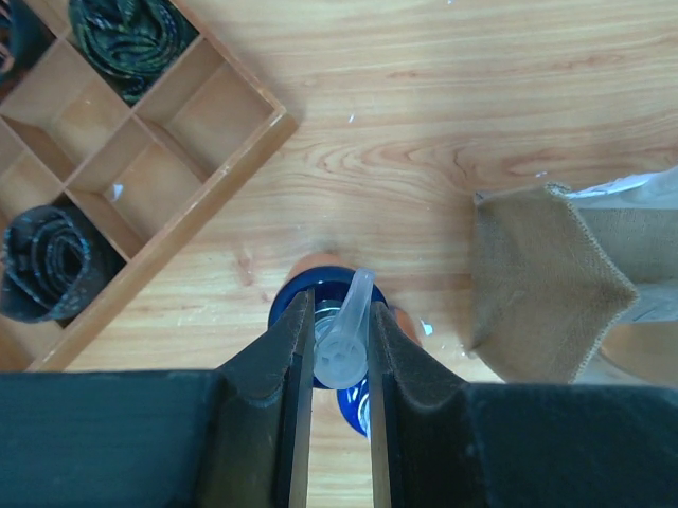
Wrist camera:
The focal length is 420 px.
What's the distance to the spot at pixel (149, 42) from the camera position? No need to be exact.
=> Its depth is about 30 centimetres.
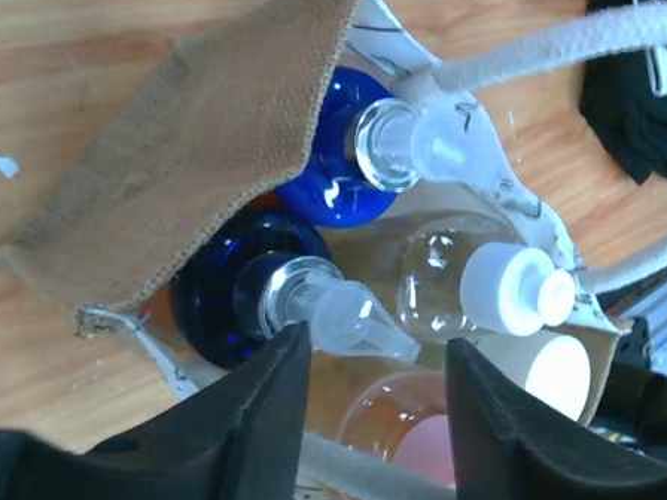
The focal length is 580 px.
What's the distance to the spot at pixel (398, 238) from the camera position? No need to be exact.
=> Its depth is about 21 centimetres.
